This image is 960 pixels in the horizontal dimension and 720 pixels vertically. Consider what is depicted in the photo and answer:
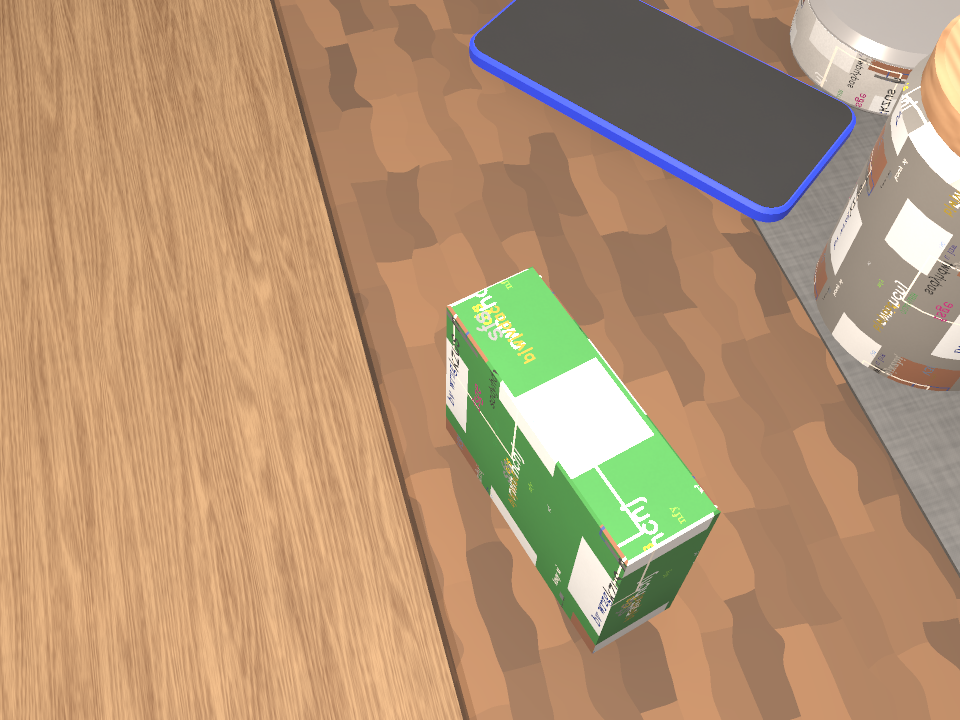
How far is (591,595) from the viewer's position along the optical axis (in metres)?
0.304

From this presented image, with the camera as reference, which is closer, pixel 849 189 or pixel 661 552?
pixel 661 552

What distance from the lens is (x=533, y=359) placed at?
0.298 meters

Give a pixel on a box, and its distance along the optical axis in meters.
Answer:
(570, 458), 0.281 meters

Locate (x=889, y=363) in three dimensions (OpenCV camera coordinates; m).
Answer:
(0.144, 0.001, 0.372)

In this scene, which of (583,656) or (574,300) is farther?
(574,300)

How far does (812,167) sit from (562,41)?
121 mm

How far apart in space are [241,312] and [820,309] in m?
0.942

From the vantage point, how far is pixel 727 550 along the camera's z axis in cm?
35.0

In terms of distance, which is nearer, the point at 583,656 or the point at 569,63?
the point at 583,656

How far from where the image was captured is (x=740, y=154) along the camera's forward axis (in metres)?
0.431

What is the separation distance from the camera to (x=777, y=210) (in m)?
0.417

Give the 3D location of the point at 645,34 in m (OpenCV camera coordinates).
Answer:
(0.073, -0.144, 0.468)

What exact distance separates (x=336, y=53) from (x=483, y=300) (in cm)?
21.1

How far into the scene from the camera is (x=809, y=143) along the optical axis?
436 mm

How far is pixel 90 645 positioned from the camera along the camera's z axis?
1028mm

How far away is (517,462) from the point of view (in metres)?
0.312

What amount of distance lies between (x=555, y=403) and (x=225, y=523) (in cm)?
87.2
